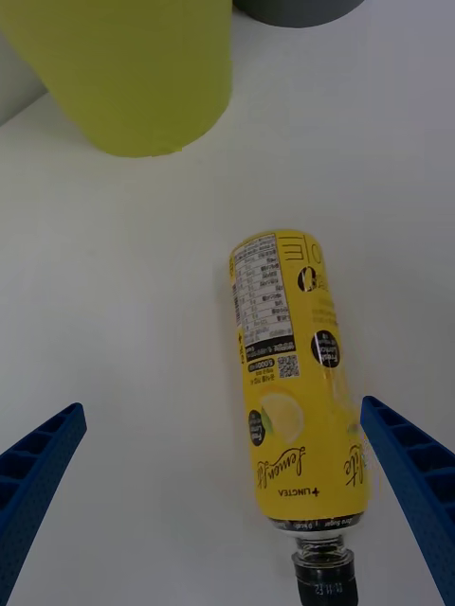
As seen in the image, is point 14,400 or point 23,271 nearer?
point 14,400

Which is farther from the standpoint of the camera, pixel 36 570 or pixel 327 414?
pixel 36 570

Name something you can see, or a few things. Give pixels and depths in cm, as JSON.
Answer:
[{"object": "light green bin", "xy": [143, 67], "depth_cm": 24.8}, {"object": "PET bottle", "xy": [289, 379], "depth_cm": 20.3}]

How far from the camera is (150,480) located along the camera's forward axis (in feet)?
0.806

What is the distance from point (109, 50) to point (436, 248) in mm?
257

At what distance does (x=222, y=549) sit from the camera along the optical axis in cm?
22.7

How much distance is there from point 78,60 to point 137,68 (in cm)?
3.8

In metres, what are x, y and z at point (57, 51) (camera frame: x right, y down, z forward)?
(-0.107, -0.160, 0.233)

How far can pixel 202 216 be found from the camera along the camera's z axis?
0.310 meters

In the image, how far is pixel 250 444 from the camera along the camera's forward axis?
0.214 metres

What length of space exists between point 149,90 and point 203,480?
274 mm

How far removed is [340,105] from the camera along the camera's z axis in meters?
0.329

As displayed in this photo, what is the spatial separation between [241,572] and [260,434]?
9.1 centimetres

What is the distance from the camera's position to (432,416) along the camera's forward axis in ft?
0.755

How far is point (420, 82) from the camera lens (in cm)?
32.3

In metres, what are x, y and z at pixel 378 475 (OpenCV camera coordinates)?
(0.093, 0.104, 0.225)

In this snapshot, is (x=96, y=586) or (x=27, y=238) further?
(x=27, y=238)

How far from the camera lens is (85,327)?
291 millimetres
